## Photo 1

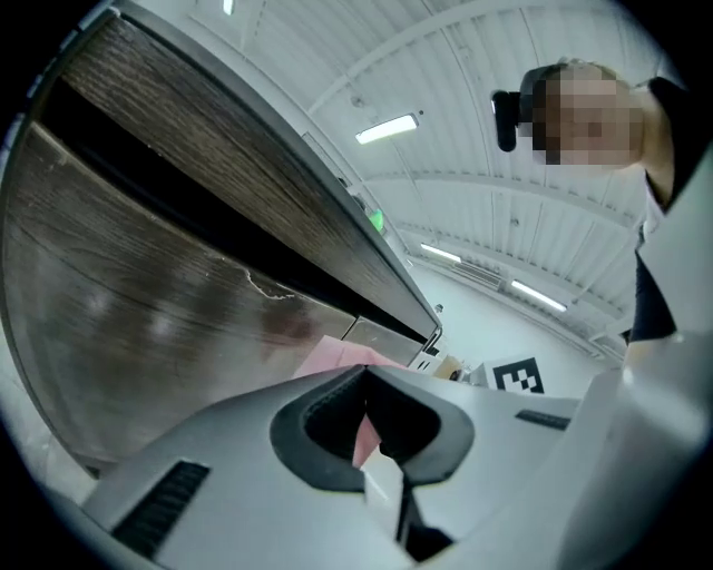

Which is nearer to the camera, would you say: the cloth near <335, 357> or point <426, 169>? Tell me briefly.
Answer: Should be the cloth near <335, 357>.
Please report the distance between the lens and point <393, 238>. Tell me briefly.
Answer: Close to 5.14 metres.
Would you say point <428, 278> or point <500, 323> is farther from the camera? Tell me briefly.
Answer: Probably point <428, 278>.
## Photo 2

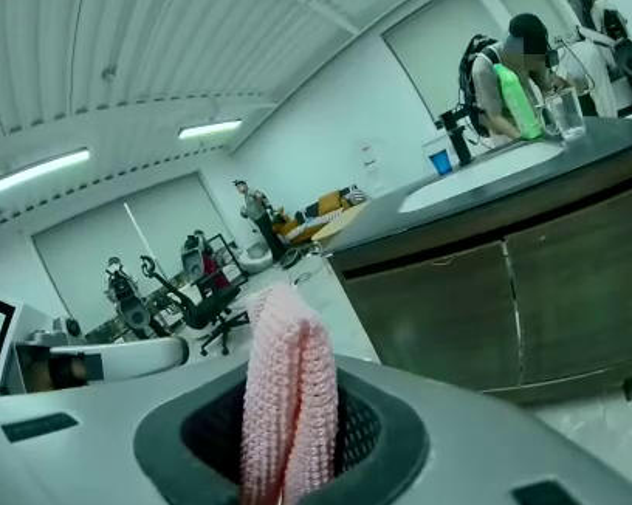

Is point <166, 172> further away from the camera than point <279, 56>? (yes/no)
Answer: Yes
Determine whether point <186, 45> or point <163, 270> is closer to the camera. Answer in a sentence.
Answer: That would be point <186, 45>.
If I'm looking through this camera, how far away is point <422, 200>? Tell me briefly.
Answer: 0.59 metres, roughly.
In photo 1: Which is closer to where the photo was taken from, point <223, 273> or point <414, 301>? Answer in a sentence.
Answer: Point <223, 273> is the nearer one.
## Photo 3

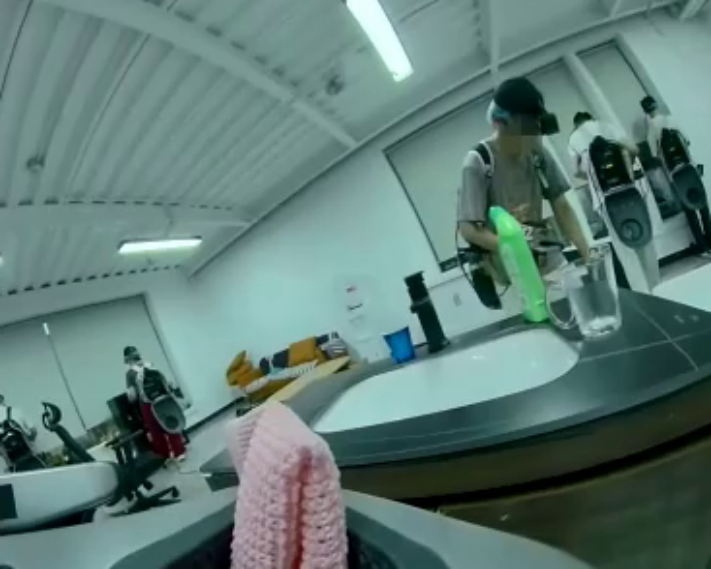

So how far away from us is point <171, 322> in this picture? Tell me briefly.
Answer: Somewhere near 4.25 metres.
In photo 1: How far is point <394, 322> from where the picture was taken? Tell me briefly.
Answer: Somewhere near 0.30 metres.
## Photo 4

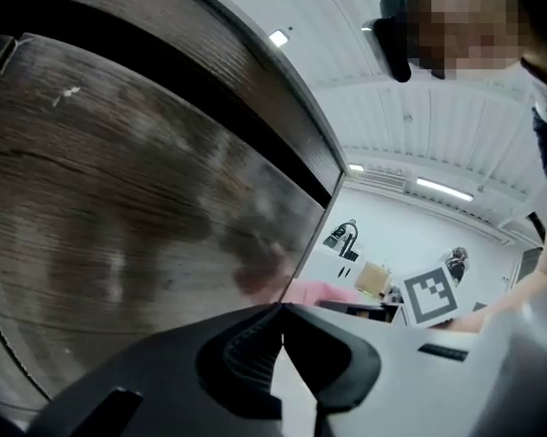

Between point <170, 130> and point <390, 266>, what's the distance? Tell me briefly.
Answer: Estimated: 4.38 metres.
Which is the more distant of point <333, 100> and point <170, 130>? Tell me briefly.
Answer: Point <333, 100>, by depth.
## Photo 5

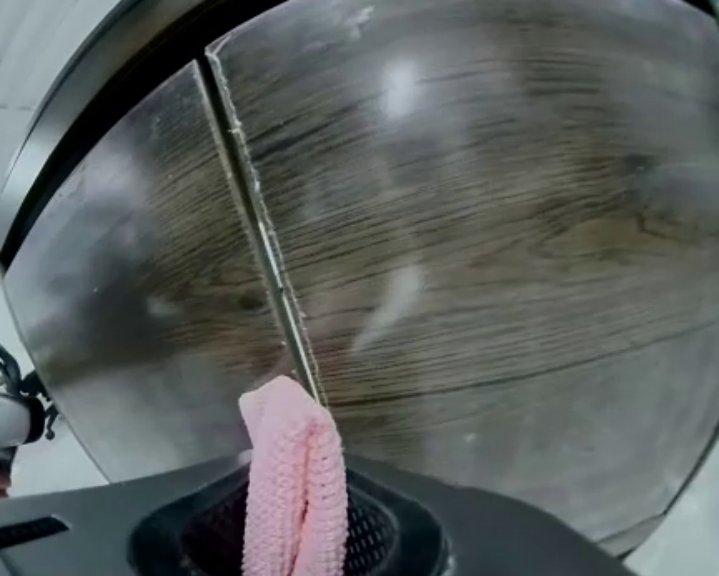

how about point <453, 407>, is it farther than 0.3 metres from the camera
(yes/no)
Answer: No
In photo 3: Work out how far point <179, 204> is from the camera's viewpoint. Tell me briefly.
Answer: Depth: 3.18 metres.
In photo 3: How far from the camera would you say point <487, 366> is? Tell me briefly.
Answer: 0.46 metres.
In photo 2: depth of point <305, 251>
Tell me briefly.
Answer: Around 3.88 metres.
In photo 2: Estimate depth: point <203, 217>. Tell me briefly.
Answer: 4.45 metres or so.
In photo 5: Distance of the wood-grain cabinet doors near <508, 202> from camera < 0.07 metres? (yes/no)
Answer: No
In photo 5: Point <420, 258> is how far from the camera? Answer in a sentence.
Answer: It's about 0.11 metres away.
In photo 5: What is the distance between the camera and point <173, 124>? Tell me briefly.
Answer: 0.09 metres or so.
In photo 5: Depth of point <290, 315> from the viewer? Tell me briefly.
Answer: Roughly 0.11 metres from the viewpoint.
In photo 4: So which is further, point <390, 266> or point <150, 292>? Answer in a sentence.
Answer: Point <390, 266> is deeper.
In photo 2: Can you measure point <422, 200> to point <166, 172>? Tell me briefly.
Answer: Best guess: 4.81 metres.
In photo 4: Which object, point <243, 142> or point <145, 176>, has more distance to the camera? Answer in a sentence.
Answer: I think point <243, 142>.
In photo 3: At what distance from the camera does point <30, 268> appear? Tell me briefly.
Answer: Depth: 2.17 metres.
